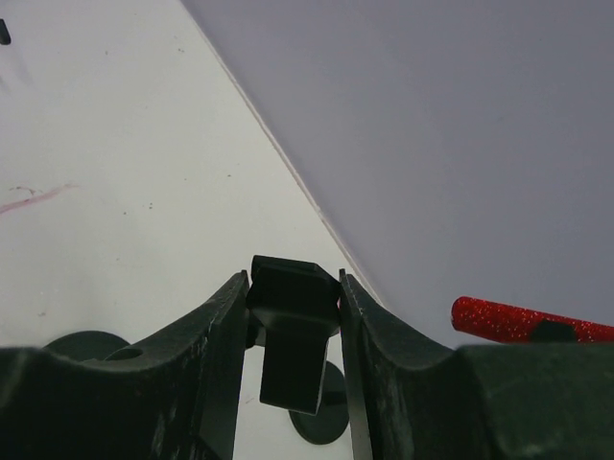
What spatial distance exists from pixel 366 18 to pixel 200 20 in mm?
319

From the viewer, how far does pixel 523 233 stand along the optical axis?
0.547m

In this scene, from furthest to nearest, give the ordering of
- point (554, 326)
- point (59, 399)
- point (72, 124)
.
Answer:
point (72, 124) → point (554, 326) → point (59, 399)

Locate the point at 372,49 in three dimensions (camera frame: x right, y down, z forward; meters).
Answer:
(0.092, -0.267, 0.547)

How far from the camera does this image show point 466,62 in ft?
1.624

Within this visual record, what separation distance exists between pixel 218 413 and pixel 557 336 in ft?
1.096

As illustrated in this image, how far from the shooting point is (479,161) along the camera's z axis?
537 millimetres

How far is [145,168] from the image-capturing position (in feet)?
1.583

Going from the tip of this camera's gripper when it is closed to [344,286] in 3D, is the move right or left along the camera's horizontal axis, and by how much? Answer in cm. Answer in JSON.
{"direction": "right", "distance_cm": 1.8}

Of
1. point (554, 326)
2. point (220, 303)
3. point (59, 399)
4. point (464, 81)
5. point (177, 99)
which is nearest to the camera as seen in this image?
point (59, 399)

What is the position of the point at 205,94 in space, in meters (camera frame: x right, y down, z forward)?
(-0.169, -0.224, 0.610)

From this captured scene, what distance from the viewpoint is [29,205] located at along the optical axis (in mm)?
375

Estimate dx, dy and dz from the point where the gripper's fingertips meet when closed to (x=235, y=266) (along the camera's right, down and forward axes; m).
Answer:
(-0.096, 0.028, 0.369)

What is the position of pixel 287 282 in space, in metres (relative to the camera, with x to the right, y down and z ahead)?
(-0.008, 0.018, 0.134)

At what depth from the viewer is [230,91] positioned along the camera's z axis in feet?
2.156

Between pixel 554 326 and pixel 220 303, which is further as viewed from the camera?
pixel 554 326

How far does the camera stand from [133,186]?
0.461 m

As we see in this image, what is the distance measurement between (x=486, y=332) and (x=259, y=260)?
1.056ft

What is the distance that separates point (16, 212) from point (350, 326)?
40.4cm

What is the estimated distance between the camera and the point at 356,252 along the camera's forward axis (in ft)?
2.321

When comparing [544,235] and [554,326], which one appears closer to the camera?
[554,326]

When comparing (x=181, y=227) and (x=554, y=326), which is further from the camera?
(x=181, y=227)

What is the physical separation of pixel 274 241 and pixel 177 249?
162mm

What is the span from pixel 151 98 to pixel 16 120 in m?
0.175

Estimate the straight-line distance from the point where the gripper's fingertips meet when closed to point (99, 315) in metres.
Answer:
0.318

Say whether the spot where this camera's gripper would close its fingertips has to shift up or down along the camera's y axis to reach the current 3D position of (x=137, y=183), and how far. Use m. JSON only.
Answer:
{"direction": "up", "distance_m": 0.080}

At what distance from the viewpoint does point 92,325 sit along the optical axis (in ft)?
1.219
